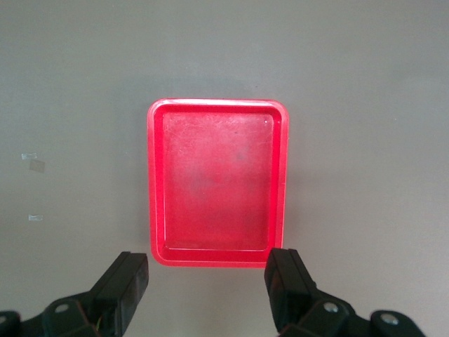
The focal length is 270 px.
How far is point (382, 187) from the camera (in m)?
0.551
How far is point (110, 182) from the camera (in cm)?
55.7
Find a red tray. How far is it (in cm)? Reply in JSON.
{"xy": [217, 151], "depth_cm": 54.3}
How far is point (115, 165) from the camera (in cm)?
55.1
